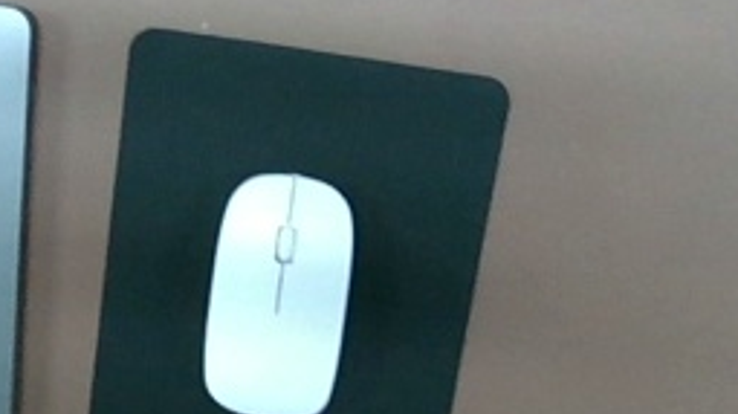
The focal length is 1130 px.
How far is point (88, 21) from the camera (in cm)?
48.4
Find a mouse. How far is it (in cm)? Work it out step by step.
Pixel: (285, 233)
Edges: (212, 288), (344, 306)
Span in the image = √((344 - 212)² + (306 - 288)²) = 133 px
Actual span ≈ 5.7 cm
Distance from the camera = focal length · actual span / span in the image = 1130 · 5.7 / 133 = 48.4 cm
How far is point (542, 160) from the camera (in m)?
0.479
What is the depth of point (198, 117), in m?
0.488
